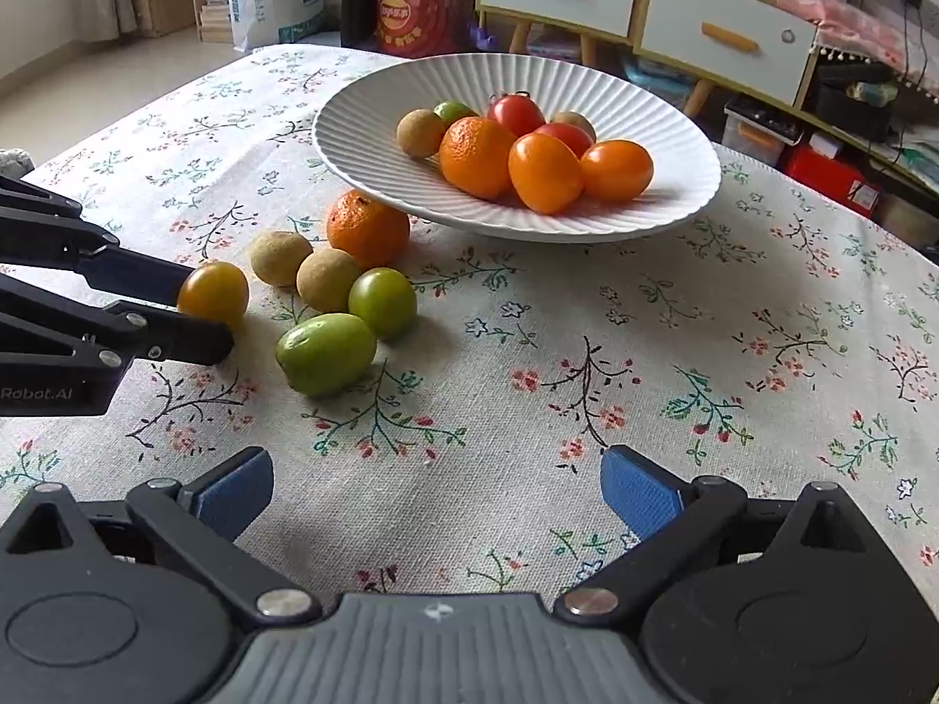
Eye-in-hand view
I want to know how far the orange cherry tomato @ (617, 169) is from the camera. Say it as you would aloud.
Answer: Twenty-one centimetres.
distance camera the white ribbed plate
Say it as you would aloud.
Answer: Twenty-five centimetres.
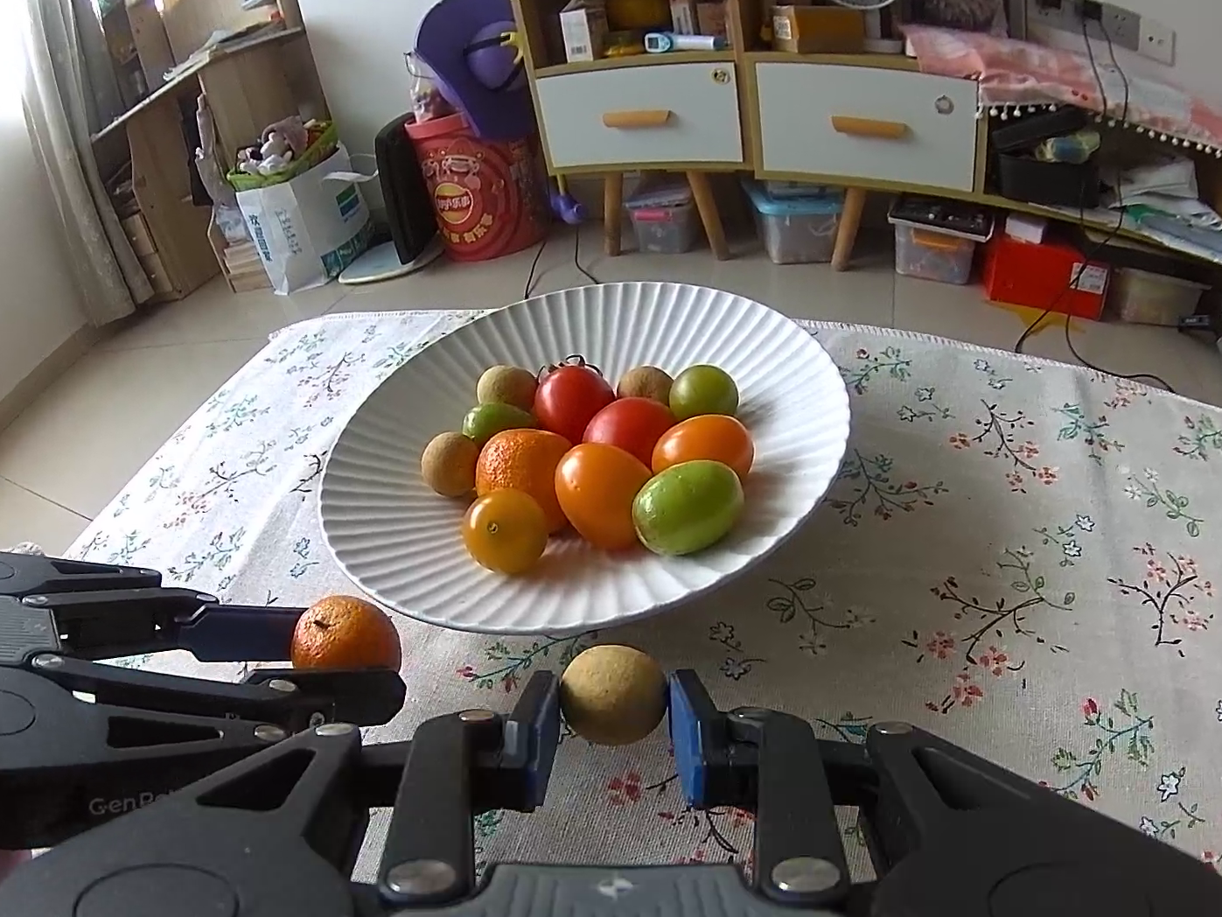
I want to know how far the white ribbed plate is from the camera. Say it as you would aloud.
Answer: Twenty-four centimetres.
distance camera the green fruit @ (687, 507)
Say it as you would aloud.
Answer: Nineteen centimetres.
